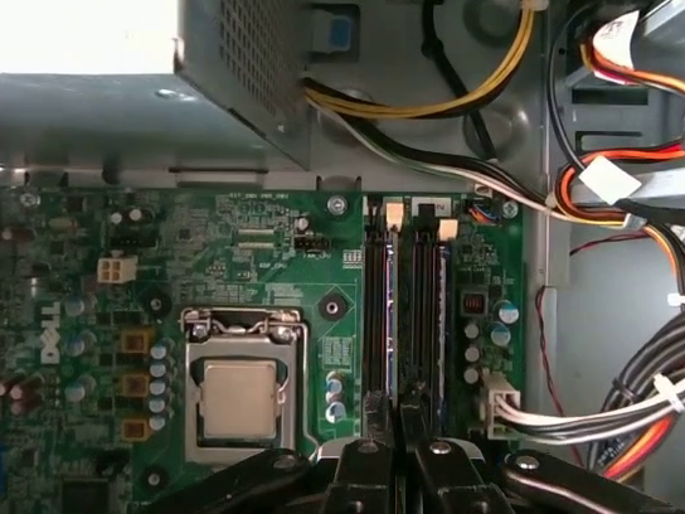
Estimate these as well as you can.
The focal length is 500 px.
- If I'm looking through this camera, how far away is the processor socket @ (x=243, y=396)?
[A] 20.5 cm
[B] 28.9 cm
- A
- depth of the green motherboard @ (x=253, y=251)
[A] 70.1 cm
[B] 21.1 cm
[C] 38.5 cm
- B
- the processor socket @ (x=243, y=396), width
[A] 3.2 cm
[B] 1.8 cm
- A
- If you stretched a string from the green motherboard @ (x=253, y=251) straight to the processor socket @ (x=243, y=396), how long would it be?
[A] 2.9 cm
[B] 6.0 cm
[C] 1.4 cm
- B
